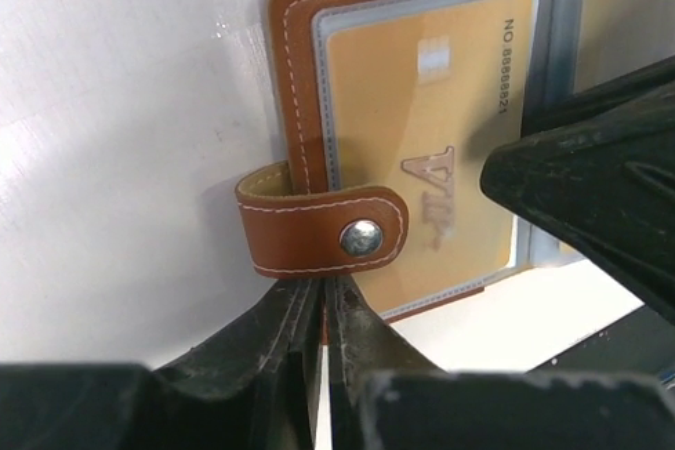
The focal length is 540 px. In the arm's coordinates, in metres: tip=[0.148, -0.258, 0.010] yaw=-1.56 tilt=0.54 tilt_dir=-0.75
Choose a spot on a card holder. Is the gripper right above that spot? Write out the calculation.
Card holder: at (389, 53)
Spot straight below the gripper: (320, 266)
Error right in the picture ≈ 0.015 m
Error up in the picture ≈ 0.059 m
Picture right, in the arm's axes = (cos(yaw), sin(yaw)) = (cos(-1.56), sin(-1.56)) = (0.011, -1.000)
Picture up, in the arm's axes = (-sin(yaw), cos(yaw)) = (1.000, 0.011)
Move = error right × picture right + error up × picture up = 0.015 × (0.011, -1.000) + 0.059 × (1.000, 0.011) = (0.059, -0.014) m
New position = tip + move = (0.148, -0.258) + (0.059, -0.014) = (0.207, -0.272) m
Distance to move = √(0.059² + (-0.014)²) = 0.061 m
Lined up (within 0.02 m)? 0.061 ≥ 0.02, so no
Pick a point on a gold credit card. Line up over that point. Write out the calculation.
Gold credit card: at (425, 86)
Spot straight below the gripper: (320, 266)
Error right in the picture ≈ 0.025 m
Error up in the picture ≈ 0.051 m
Picture right, in the arm's axes = (cos(yaw), sin(yaw)) = (cos(-1.56), sin(-1.56)) = (0.011, -1.000)
Picture up, in the arm's axes = (-sin(yaw), cos(yaw)) = (1.000, 0.011)
Move = error right × picture right + error up × picture up = 0.025 × (0.011, -1.000) + 0.051 × (1.000, 0.011) = (0.051, -0.024) m
New position = tip + move = (0.148, -0.258) + (0.051, -0.024) = (0.199, -0.282) m
Distance to move = √(0.051² + (-0.024)²) = 0.056 m
Lined up to begin with (within 0.02 m)? 0.056 ≥ 0.02, so no
